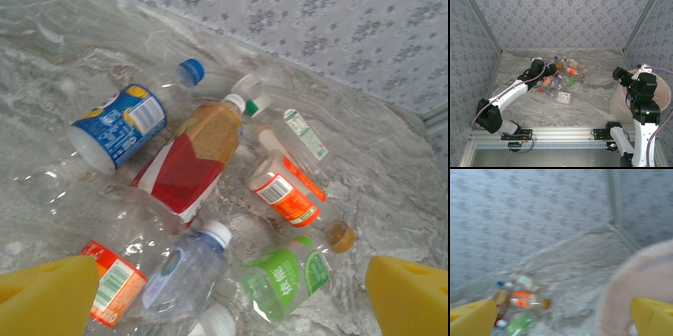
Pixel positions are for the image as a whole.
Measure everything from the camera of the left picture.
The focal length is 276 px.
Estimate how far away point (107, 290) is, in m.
0.197
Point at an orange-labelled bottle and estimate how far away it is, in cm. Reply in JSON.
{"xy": [287, 196], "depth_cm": 31.4}
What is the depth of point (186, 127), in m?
0.281
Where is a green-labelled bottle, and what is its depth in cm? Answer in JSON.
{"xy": [290, 276], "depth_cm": 27.1}
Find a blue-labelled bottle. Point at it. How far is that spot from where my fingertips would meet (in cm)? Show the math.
Where the fingertips would meet: pixel (231, 271), depth ~ 9.3 cm
Blue-labelled bottle: pixel (119, 126), depth ~ 24.5 cm
Forward = object depth - fingertip depth = 24.5 - 9.3 = 15.2 cm
Right of the fingertips ~ -9.8 cm
Down from the fingertips ~ -7.3 cm
Distance = sqrt(forward**2 + right**2 + down**2) = sqrt(15.2**2 + (-9.8)**2 + (-7.3)**2) = 19.5 cm
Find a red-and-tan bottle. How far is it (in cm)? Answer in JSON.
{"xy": [189, 157], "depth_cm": 25.9}
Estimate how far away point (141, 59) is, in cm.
35.5
